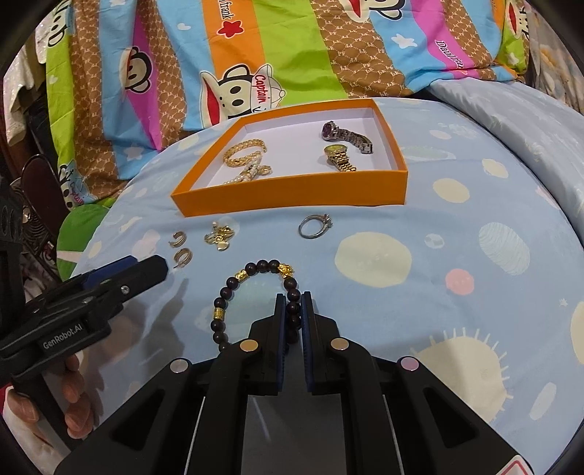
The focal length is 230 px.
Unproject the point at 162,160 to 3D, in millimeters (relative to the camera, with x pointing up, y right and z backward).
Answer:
(171, -261, -376)

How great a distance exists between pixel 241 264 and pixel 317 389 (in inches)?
4.38

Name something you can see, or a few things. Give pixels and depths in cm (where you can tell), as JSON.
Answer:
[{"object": "silver watch", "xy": [346, 136], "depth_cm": 23.9}, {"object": "orange box", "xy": [292, 190], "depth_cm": 16.6}, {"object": "pearl bracelet", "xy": [248, 173]}, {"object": "silver ring", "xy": [314, 224]}, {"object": "striped monkey-print quilt", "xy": [292, 54], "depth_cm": 38.4}, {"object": "gold watch", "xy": [339, 157], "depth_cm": 19.9}]

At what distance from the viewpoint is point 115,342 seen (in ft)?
0.453

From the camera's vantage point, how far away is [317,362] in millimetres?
70

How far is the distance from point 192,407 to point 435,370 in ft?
0.351

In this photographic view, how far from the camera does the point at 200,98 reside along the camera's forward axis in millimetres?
452

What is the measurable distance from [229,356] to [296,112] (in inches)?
12.99

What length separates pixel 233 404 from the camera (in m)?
0.048

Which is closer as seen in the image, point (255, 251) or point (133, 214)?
point (255, 251)

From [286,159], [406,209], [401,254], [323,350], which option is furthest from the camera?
[286,159]

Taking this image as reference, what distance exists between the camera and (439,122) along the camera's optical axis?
24.3 centimetres

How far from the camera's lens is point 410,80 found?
1.077 ft

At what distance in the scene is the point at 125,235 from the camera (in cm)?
24.0

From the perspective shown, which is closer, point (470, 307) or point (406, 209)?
point (470, 307)

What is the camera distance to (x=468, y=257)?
4.51 inches

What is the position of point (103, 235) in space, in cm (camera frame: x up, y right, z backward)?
(1.8, -30.4, -26.8)

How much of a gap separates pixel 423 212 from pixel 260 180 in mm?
125
